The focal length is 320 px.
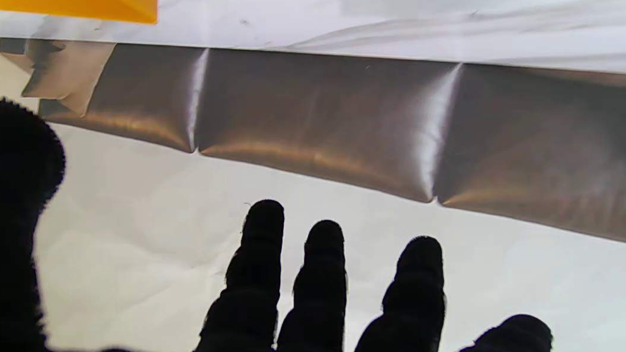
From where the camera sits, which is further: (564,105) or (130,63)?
(130,63)

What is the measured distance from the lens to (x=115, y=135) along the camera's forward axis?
59.3 centimetres

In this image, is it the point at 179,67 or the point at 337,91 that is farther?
the point at 179,67

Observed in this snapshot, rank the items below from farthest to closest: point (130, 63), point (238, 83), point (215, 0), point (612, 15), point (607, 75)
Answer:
1. point (130, 63)
2. point (238, 83)
3. point (607, 75)
4. point (215, 0)
5. point (612, 15)

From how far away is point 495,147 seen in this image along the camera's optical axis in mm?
431

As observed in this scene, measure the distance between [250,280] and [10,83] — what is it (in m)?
0.88

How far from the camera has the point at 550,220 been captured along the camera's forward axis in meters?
0.42

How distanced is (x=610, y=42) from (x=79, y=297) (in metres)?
0.87

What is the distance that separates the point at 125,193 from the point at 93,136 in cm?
13.4

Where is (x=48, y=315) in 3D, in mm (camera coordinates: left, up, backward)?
(533, -281, -618)

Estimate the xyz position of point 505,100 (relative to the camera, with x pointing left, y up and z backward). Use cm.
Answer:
(-24.8, 9.8, -42.8)

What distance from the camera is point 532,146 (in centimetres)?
42.1

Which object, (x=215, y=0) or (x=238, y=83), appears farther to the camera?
(x=238, y=83)

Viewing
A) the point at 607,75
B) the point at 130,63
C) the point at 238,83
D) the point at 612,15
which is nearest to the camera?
the point at 612,15

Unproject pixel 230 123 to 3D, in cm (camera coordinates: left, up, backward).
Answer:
(13.6, 8.7, -52.9)

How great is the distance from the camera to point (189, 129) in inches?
21.62

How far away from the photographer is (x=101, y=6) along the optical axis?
0.786 feet

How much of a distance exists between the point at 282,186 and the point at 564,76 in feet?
1.30

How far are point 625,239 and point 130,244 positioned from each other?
0.74 metres

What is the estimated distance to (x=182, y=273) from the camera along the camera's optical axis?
0.55 metres

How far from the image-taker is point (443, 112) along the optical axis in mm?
446

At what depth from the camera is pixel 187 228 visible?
548 millimetres

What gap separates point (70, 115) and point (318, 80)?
0.51m
